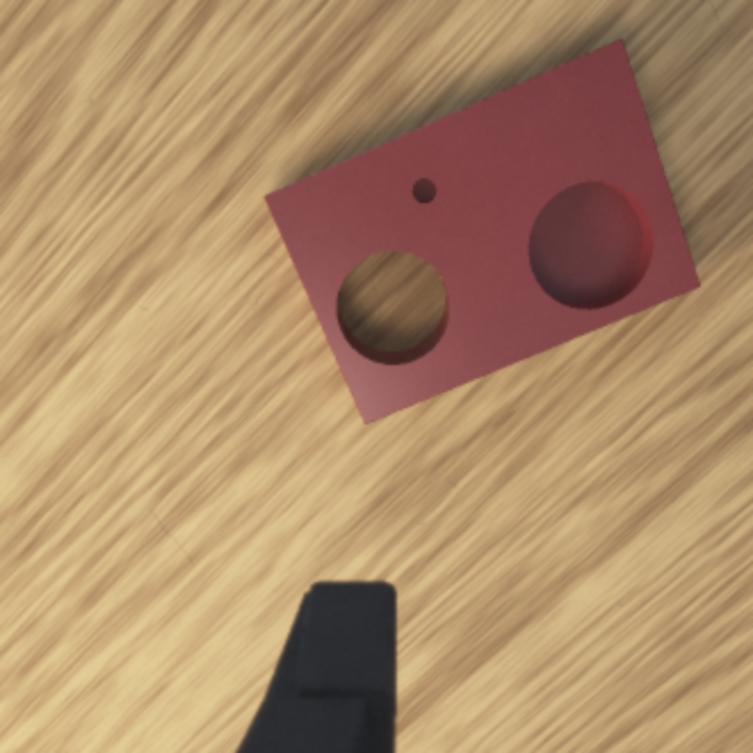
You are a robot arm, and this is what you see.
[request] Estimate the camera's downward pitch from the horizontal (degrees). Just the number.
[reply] 78
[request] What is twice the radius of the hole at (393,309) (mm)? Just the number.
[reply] 42
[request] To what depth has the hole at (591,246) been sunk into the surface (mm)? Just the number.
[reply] 15
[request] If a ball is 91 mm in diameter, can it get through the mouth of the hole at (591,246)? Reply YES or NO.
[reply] NO.
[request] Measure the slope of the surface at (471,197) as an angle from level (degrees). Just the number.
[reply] 0
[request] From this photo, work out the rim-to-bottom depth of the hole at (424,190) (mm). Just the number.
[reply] 7
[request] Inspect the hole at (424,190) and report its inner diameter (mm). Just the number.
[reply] 9
